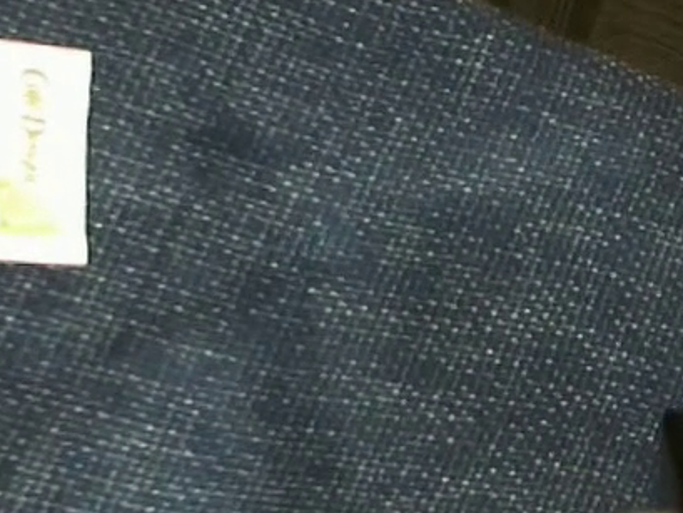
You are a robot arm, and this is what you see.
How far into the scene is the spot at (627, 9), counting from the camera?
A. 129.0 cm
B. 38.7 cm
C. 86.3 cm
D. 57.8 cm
A
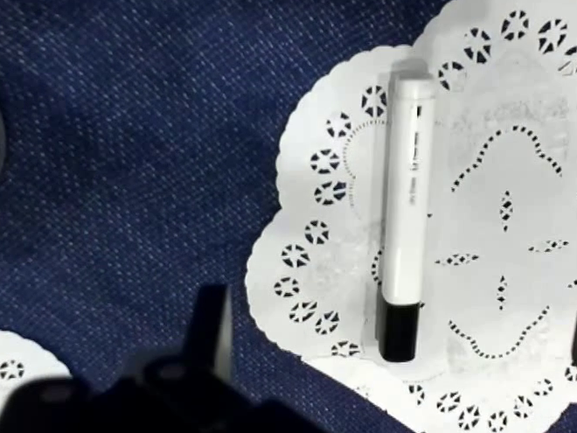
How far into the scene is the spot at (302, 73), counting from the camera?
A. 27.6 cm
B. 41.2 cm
A
